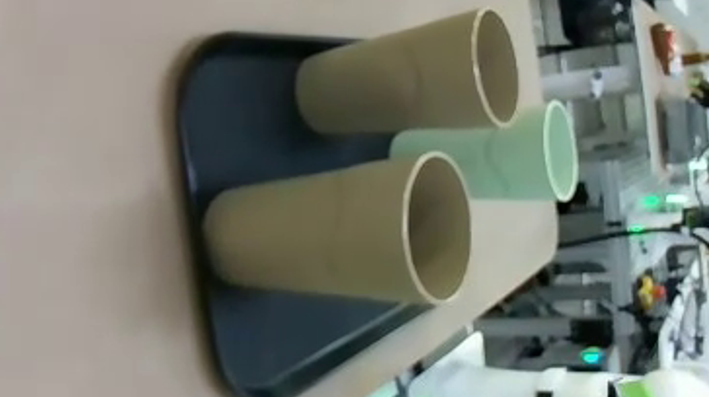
Carrying the black tray seen at (277,341) to the green cup seen at (524,158) means a horizontal move to the right in the frame.
The horizontal direction the green cup seen at (524,158) must move in the image to reach the tan cup seen at (376,230) is left.
Pushing the green cup seen at (524,158) to the tan cup seen at (376,230) moves it, in depth from the camera, closer
The vertical direction in the picture that takes the tan cup seen at (376,230) to the green cup seen at (524,158) is up.
The answer for where the green cup seen at (524,158) is vertically in the image relative to the black tray seen at (277,341) is up.
